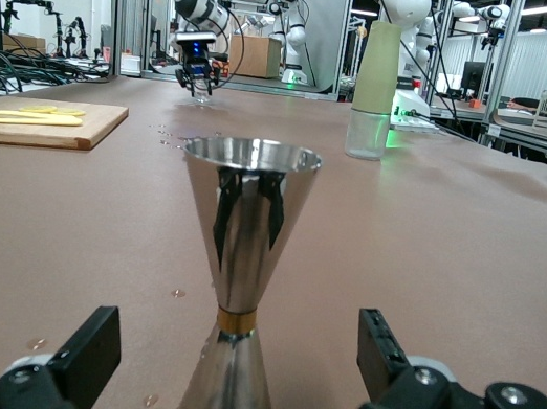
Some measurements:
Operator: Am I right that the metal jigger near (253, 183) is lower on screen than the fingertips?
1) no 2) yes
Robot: 1
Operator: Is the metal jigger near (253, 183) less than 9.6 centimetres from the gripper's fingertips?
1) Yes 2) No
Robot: 1
